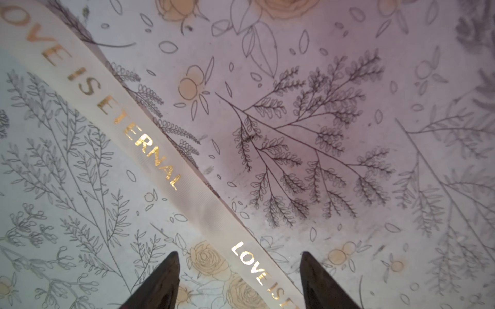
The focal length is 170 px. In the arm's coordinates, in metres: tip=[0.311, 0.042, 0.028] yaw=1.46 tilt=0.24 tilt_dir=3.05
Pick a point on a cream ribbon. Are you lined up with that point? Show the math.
Cream ribbon: pixel (36, 37)
Spot straight below the gripper: (238, 235)
Error right in the image ~ -0.106 m
Error up in the image ~ 0.110 m
Image right, in the arm's axes = (cos(yaw), sin(yaw)) = (cos(1.46), sin(1.46)) = (0.111, 0.994)
Image up, in the arm's axes = (-sin(yaw), cos(yaw)) = (-0.994, 0.111)
Move = error right * image right + error up * image up = -0.106 * (0.111, 0.994) + 0.110 * (-0.994, 0.111) = (-0.121, -0.093) m
Target = tip + move = (0.311, 0.042) + (-0.121, -0.093) = (0.190, -0.051) m
Length of the move = sqrt((-0.121)**2 + (-0.093)**2) = 0.153 m
Lined up (within 0.02 m)? 0.153 >= 0.02, so no
